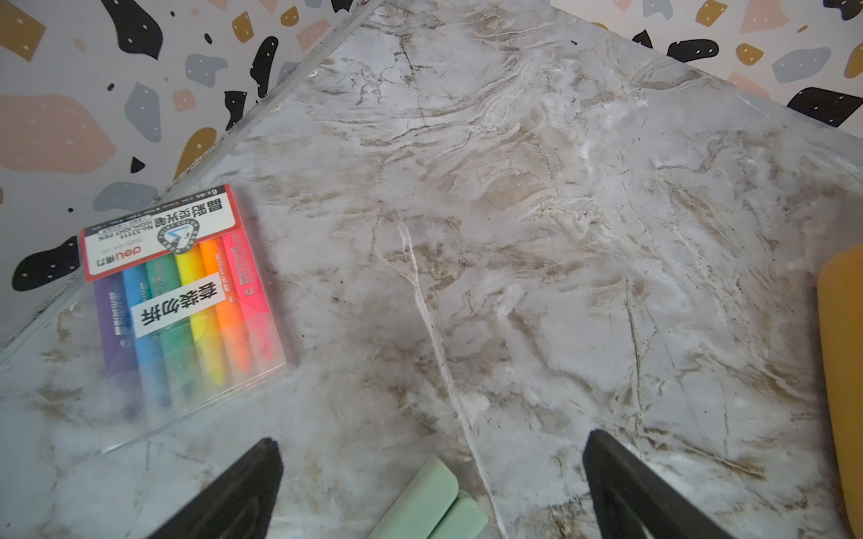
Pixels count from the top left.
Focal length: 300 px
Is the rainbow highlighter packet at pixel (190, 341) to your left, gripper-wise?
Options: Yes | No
Yes
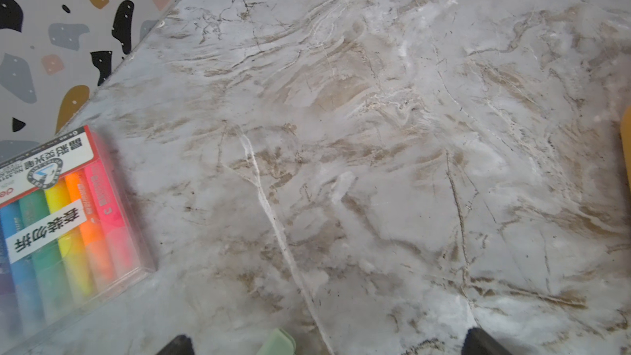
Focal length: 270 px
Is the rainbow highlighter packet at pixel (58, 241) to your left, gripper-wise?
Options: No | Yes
Yes
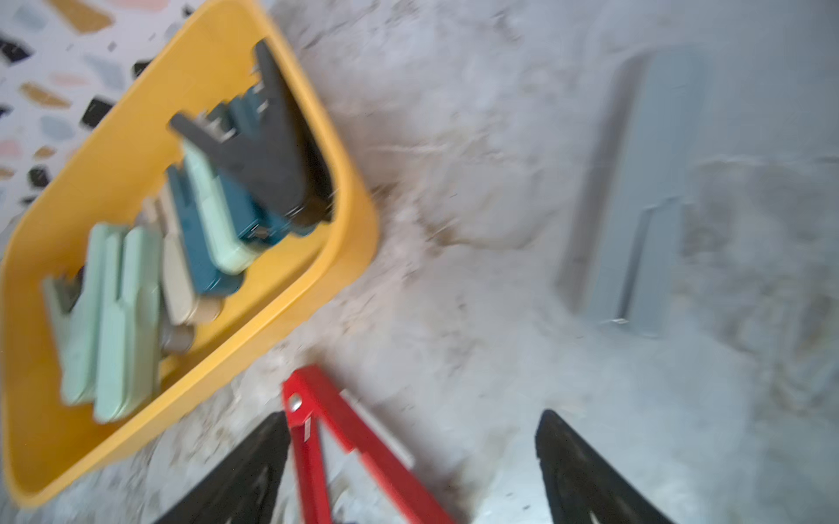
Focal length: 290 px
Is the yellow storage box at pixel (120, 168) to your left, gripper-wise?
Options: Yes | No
Yes
